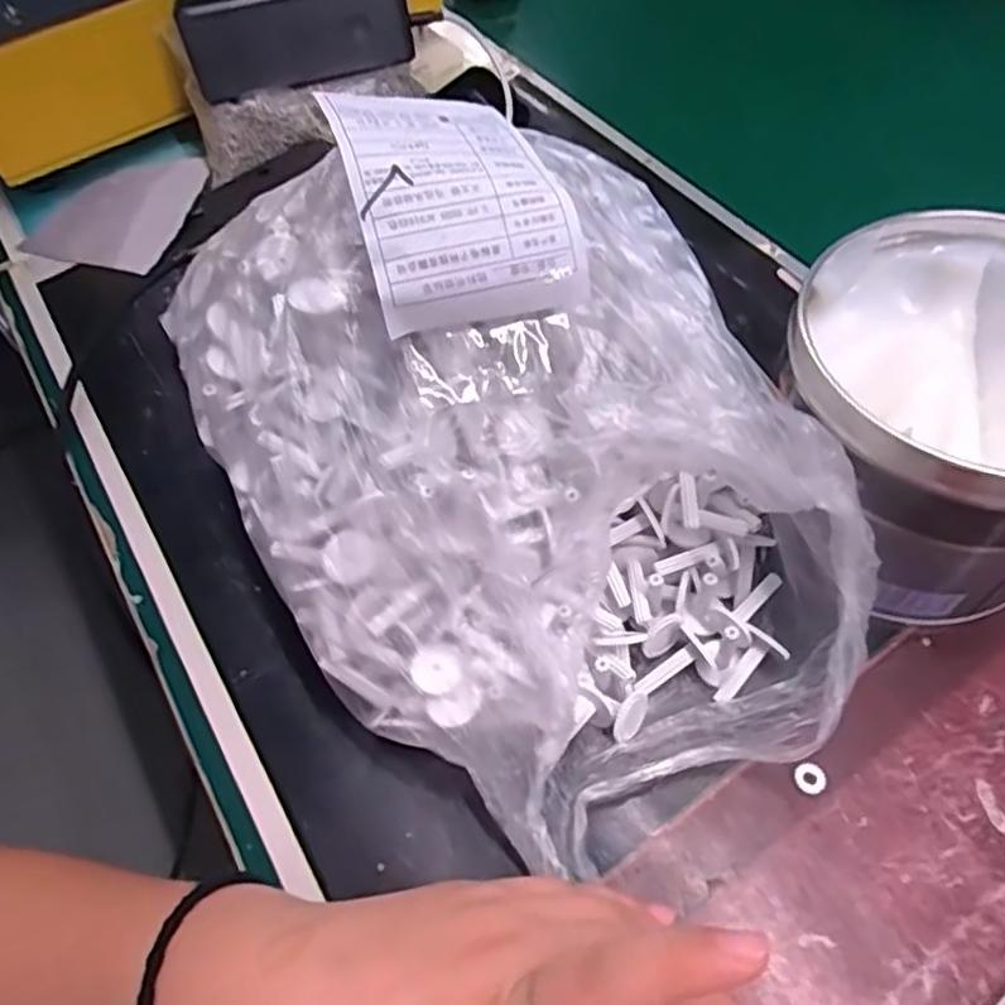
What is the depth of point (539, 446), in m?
0.21
